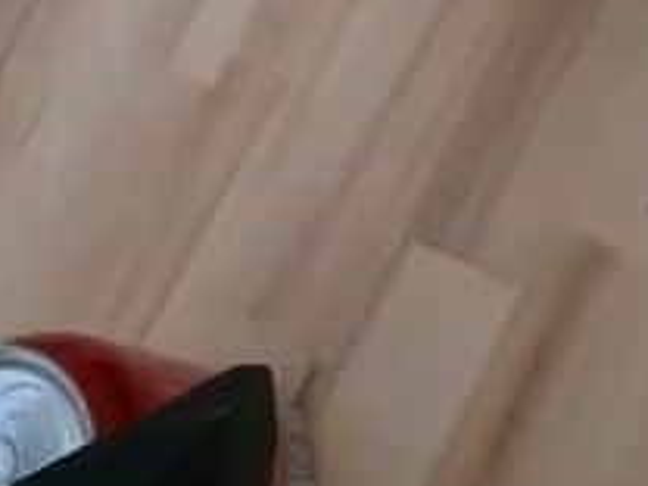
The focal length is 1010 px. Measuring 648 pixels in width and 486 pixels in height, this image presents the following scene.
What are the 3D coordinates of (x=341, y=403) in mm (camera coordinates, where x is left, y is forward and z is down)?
(-7, 336, 53)

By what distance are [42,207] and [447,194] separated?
15.3 centimetres

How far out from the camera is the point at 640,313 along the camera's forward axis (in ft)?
1.011

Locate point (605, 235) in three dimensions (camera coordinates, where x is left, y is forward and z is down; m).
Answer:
(-0.091, 0.317, -0.003)

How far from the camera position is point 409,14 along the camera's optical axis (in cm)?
36.0

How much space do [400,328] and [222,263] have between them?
6.9 centimetres

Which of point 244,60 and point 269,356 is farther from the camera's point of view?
point 244,60

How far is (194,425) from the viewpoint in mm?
91

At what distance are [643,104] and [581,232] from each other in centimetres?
4.8

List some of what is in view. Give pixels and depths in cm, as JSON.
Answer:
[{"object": "red can", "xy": [4, 440], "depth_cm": 23.3}]

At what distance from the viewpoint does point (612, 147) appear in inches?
12.72

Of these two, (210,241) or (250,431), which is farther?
(210,241)

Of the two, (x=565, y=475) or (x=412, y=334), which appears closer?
(x=565, y=475)

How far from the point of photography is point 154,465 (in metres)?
0.082

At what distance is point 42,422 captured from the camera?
0.761 feet

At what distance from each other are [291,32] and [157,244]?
9.0 cm

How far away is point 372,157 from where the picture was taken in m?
0.353

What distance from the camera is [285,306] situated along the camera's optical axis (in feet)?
1.153
